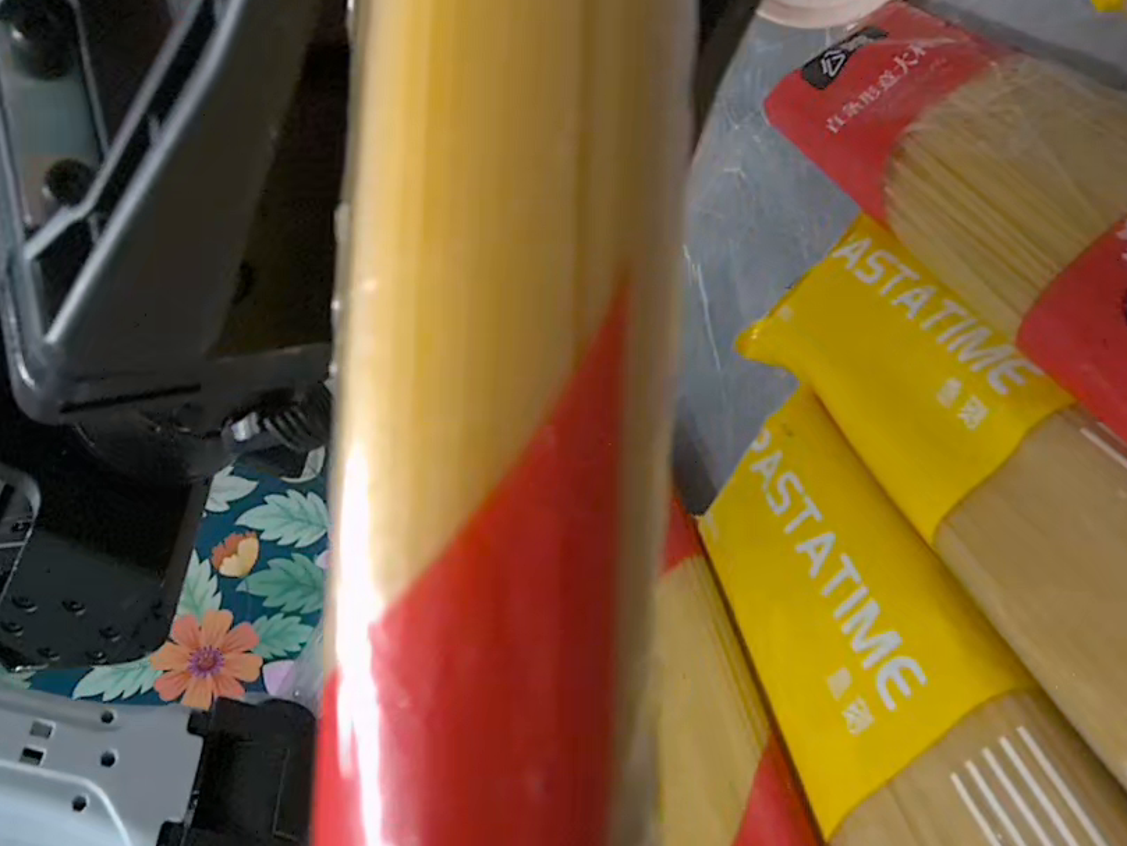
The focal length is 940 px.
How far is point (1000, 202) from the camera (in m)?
0.34
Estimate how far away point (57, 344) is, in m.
0.12
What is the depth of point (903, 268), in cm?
37.1
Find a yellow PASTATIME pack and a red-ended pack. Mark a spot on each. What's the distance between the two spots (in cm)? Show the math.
Yellow PASTATIME pack: pixel (875, 648), depth ≈ 30.4 cm
Red-ended pack: pixel (1117, 236), depth ≈ 29.0 cm
Offset across the image ≈ 14.1 cm
Depth offset = 30.4 - 29.0 = 1.4 cm
Straight-line distance = sqrt(offset across the image^2 + depth offset^2) = sqrt(14.1^2 + 1.4^2) = 14.2 cm
